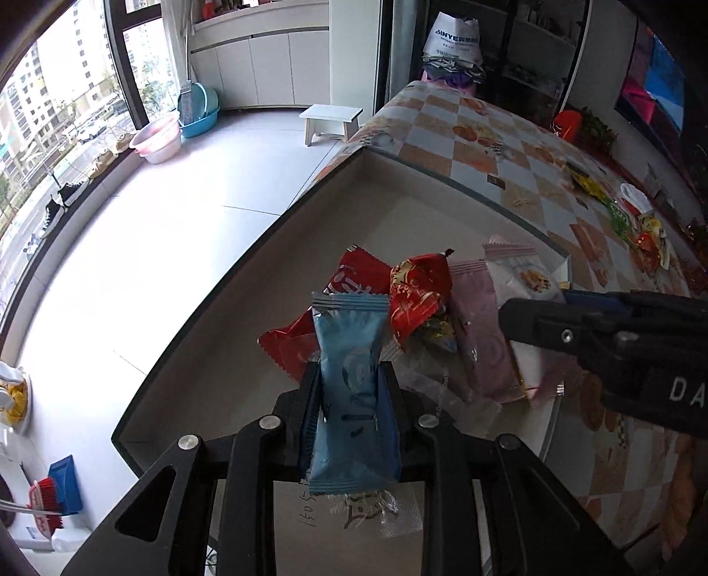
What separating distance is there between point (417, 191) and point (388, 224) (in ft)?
0.152

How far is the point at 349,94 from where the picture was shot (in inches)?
47.28

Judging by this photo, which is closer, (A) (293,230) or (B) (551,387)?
(B) (551,387)

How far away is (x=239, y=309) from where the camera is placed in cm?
15.9

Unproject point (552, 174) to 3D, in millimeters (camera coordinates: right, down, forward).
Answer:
(326, -204, 305)

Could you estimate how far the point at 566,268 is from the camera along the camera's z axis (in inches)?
6.75

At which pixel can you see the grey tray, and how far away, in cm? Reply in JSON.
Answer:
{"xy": [248, 275], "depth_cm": 15.5}

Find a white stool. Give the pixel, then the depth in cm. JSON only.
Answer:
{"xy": [331, 115], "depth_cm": 110.3}

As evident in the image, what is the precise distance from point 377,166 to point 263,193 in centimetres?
103.7

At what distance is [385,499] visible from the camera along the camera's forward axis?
0.387 feet

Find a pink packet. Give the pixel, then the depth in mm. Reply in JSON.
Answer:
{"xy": [482, 337], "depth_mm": 145}

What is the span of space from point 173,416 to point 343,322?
0.121 metres

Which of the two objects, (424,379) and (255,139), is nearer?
(424,379)

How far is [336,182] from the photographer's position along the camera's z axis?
0.655 feet

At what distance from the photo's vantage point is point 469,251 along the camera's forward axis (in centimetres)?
20.2

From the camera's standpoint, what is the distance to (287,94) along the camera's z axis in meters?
1.382

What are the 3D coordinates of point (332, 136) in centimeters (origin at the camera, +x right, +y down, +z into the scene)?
(-8.2, -92.9, 131.7)

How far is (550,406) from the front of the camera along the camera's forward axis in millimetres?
122

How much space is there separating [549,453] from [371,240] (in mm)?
211

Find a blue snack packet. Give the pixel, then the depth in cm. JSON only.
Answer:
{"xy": [350, 346], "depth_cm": 12.0}
